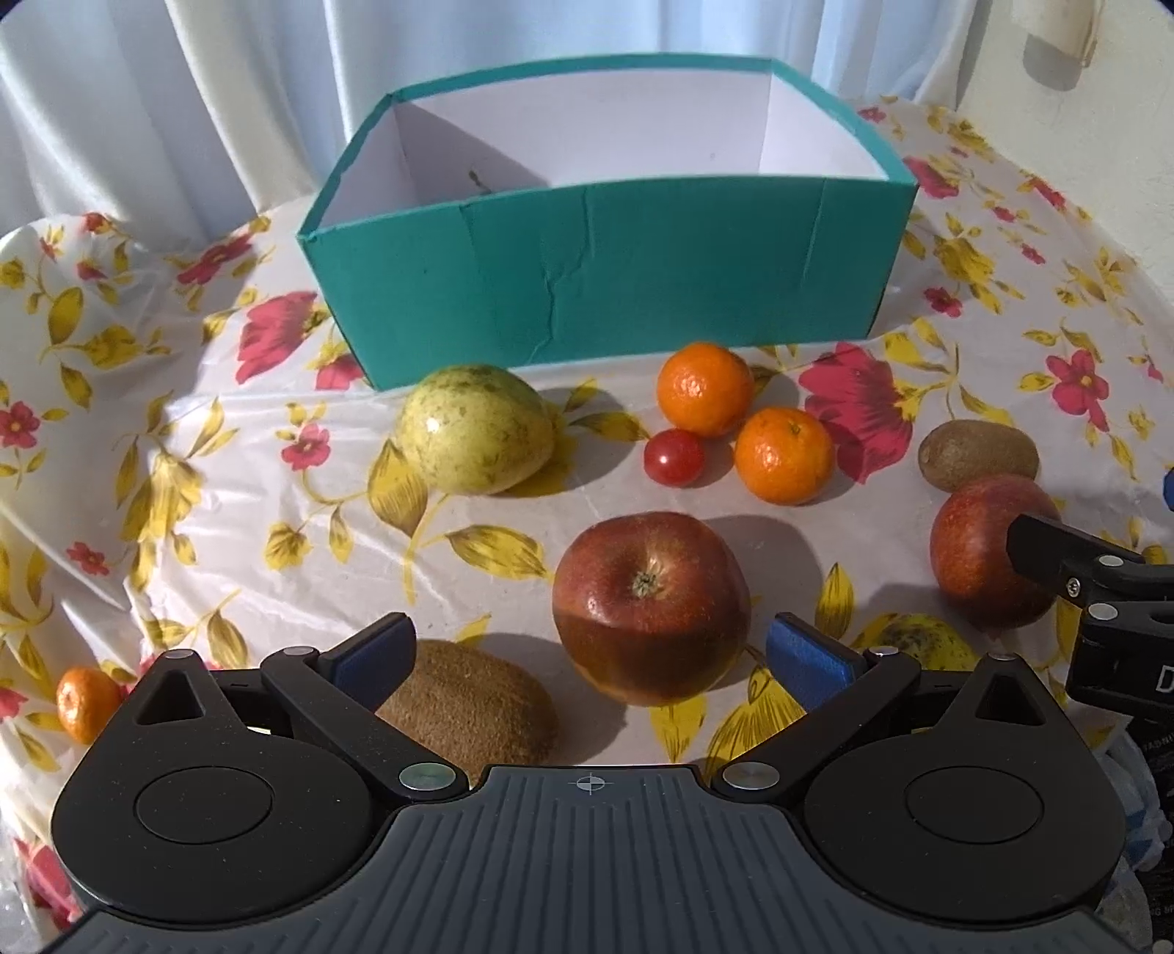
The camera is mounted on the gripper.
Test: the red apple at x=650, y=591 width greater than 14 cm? nope
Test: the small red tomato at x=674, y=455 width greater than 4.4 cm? nope
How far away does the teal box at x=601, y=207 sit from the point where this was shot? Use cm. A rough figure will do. about 20 cm
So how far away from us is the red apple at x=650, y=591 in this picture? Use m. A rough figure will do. about 0.17 m
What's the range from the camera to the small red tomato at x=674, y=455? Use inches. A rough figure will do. about 9 in
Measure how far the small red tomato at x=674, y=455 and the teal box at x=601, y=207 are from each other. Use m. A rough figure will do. about 0.11 m
